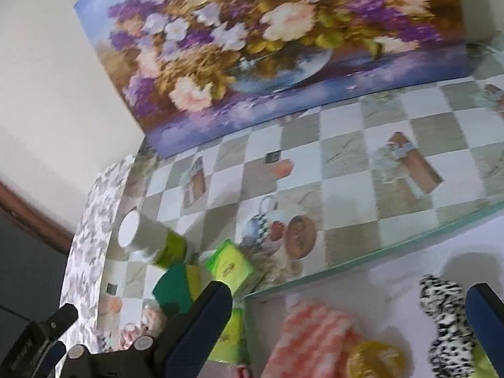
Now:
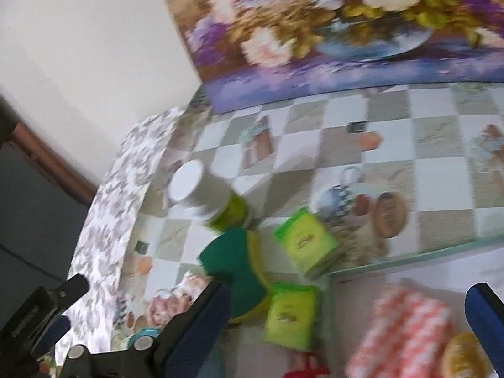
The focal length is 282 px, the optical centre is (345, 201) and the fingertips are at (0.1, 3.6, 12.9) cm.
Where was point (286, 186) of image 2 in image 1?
[217, 221]
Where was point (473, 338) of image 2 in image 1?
[378, 346]
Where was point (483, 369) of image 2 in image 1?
[391, 375]
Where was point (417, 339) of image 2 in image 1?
[320, 350]
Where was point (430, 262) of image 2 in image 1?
[334, 277]
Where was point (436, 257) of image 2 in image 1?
[338, 271]
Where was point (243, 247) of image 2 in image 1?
[184, 280]
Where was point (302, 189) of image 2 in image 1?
[229, 222]
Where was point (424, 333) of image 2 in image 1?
[325, 344]
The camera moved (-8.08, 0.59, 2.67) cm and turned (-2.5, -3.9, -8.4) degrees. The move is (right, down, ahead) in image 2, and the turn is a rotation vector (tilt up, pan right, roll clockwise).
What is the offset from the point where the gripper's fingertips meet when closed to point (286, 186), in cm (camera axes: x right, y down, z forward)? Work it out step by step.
Same point in image 1: (217, 221)
Lens distortion: too large to triangulate
Depth: about 34.6 cm
Right of the camera: about -7.4 cm
Down from the camera: about -1.8 cm
Offset = (right, down, depth) - fingertips = (-7.4, -1.8, 34.6) - (0.1, 3.6, 12.9) = (-7.5, -5.4, 21.7) cm
Is that point where the fingertips would close? no
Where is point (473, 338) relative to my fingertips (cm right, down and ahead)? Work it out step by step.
Same point in image 1: (378, 346)
Lens distortion: too large to triangulate
Depth: about 18.5 cm
Right of the camera: about 10.0 cm
Down from the camera: about 10.8 cm
Offset = (right, down, depth) - fingertips = (10.0, 10.8, 18.5) - (0.1, 3.6, 12.9) = (9.9, 7.2, 5.6) cm
Is that point where the fingertips would close? no
